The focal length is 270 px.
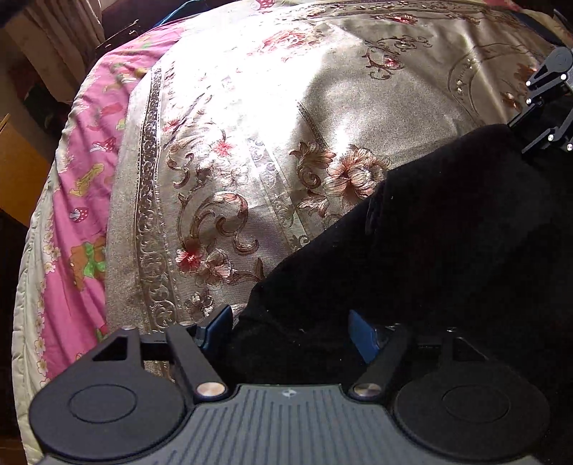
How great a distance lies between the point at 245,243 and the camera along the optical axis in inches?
6.67

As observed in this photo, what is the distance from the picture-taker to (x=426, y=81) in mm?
213

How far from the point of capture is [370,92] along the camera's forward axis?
8.32 inches

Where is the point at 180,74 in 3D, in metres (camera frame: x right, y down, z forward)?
(-0.165, -0.269, 0.322)

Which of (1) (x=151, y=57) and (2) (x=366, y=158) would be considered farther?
(1) (x=151, y=57)

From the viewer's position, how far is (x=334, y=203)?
0.168 metres

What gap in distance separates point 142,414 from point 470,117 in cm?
29.3

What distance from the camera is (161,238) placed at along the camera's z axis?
18.9 cm

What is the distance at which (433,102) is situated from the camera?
0.195 meters

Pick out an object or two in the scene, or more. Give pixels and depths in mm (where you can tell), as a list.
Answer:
- pink quilt (86, 186): 263 mm
- black pants (448, 250)

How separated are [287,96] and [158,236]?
17.5cm

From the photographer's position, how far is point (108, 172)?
0.262 m

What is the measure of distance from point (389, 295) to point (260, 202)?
103 mm

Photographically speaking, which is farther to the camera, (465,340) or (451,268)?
(451,268)

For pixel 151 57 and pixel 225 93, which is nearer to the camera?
pixel 225 93

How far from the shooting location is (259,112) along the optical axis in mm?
226

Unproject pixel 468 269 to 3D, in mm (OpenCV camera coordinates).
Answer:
(102, 12, 125)

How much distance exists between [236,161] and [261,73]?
0.490ft
